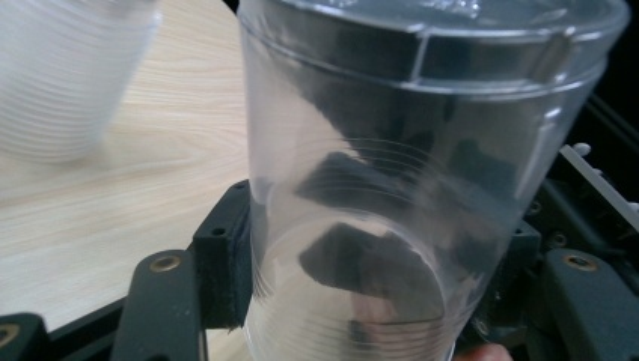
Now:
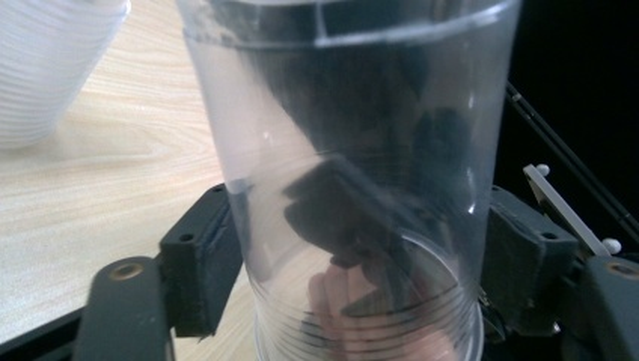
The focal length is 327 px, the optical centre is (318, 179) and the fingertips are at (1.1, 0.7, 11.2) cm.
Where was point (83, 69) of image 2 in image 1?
[120, 83]
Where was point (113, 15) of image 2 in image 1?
[145, 28]
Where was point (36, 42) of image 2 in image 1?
[77, 61]
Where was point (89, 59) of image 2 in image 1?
[125, 73]
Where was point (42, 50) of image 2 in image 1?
[83, 67]
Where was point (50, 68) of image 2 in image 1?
[91, 84]
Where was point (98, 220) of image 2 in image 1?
[144, 224]
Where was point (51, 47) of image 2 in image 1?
[91, 64]
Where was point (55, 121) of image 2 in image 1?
[100, 133]
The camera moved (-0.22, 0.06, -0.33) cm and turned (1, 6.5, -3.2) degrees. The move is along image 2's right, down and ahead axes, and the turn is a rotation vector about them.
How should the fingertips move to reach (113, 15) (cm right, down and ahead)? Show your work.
Same point in image 1: (145, 28)
Lens distortion: small
Corrected for the turn = (145, 28) rotated by (-1, -6.5, 3.2) degrees = (105, 14)
Shift in x = 105 − 113 = -8 px, too small to triangulate
Depth by eye ≈ 15.8 cm
Right of the camera = (x − centre x) × depth / focal length = (113 − 318) × 15.8 / 327 = -9.9 cm
Down from the camera = (y − centre y) × depth / focal length = (15 − 179) × 15.8 / 327 = -7.9 cm
Offset = (right, down, depth) − fingertips = (-9.9, -7.9, 15.8) − (1.1, 0.7, 11.2) = (-11.0, -8.6, 4.6) cm
Between the fingers? no
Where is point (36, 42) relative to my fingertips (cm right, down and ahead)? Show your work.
Same point in image 1: (77, 61)
Lens distortion: small, but the point shifts too little to triangulate reliably
Depth by eye ≈ 14.1 cm
Right of the camera = (x − centre x) × depth / focal length = (36 − 318) × 14.1 / 327 = -12.2 cm
Down from the camera = (y − centre y) × depth / focal length = (42 − 179) × 14.1 / 327 = -5.9 cm
Offset = (right, down, depth) − fingertips = (-12.2, -5.9, 14.1) − (1.1, 0.7, 11.2) = (-13.3, -6.6, 2.9) cm
Between the fingers? no
